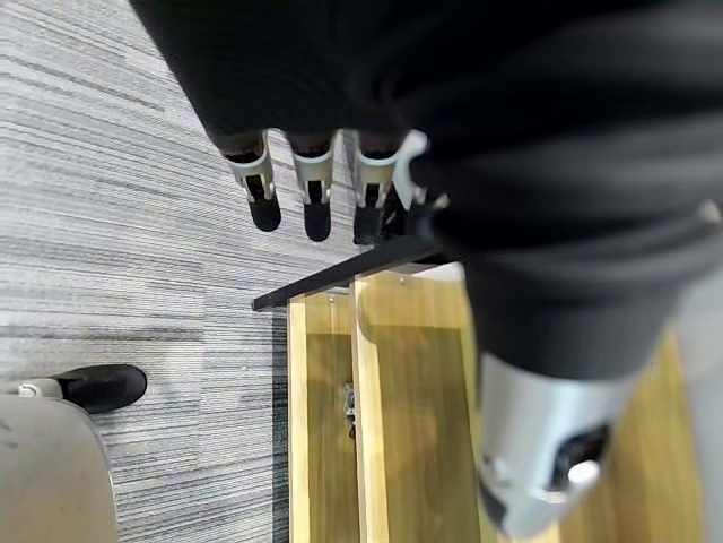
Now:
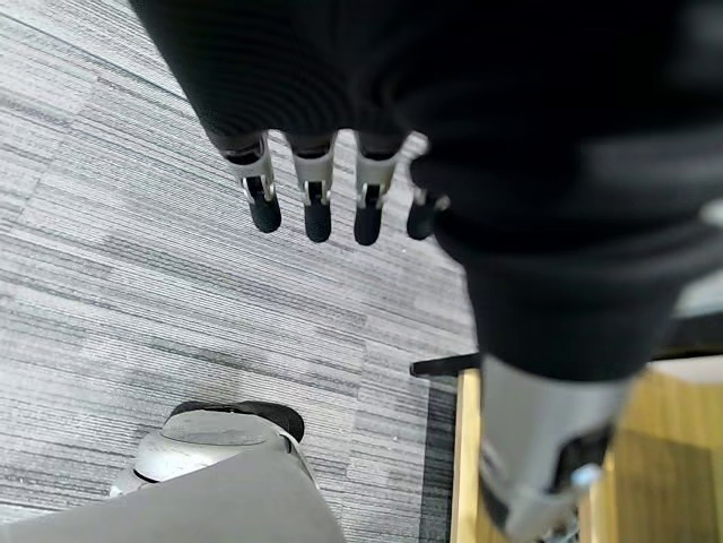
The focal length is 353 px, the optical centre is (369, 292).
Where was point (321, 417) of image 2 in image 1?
[166, 366]
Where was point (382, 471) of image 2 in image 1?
[234, 397]
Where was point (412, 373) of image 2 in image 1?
[255, 309]
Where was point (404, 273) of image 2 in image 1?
[237, 215]
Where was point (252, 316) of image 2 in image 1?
[65, 281]
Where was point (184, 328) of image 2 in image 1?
out of view
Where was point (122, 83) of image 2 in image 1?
out of view
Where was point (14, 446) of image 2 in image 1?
out of view
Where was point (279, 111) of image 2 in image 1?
on the gripper
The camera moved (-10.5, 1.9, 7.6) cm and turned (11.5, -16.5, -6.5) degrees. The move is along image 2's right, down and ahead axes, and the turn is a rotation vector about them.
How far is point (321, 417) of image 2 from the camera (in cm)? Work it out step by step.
Same point in image 1: (166, 366)
Lens distortion: small
With the camera's turn undone = (166, 366) rotated by (-11.5, 16.5, 6.5) degrees = (268, 414)
Parallax in x = 268 − 321 = -53 px
Pixels from centre = 268 − 369 = -101 px
Depth = (focal length × move right − pixels from centre × move ahead) / parallax = (353 × (-10.5) − (-101) × 7.6) / (-53) = (-3706.5 − (-767.6)) / (-53) = -2938.9 / (-53) = 55.5 cm
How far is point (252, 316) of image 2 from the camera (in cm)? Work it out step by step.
Same point in image 1: (65, 281)
Lens distortion: small
With the camera's turn undone = (65, 281) rotated by (-11.5, 16.5, 6.5) degrees = (208, 325)
Parallax in x = 208 − 252 = -44 px
Pixels from centre = 208 − 369 = -161 px
Depth = (focal length × move right − pixels from centre × move ahead) / parallax = (353 × (-10.5) − (-161) × 7.6) / (-44) = (-3706.5 − (-1223.6)) / (-44) = -2482.9 / (-44) = 56.4 cm
